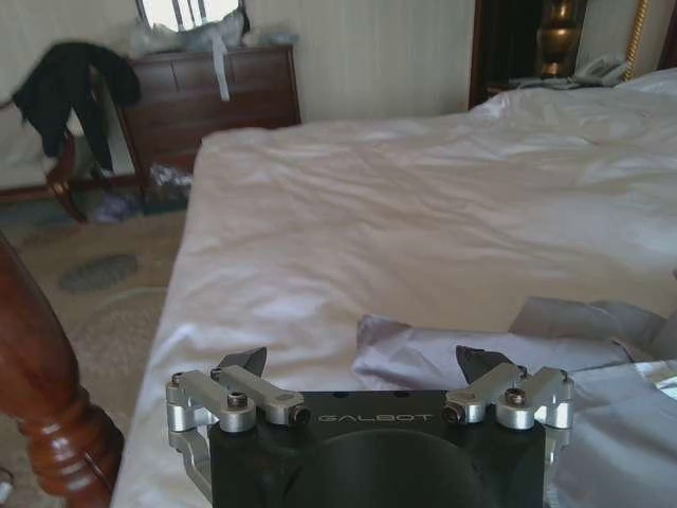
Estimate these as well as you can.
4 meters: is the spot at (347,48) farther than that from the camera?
No
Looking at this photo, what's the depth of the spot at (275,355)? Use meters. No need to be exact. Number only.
0.4
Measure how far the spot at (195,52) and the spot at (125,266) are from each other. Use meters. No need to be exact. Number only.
1.4
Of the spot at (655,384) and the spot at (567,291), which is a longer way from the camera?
spot at (567,291)
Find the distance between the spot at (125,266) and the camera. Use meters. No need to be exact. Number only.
2.0
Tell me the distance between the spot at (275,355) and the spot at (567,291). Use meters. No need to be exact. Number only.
0.4
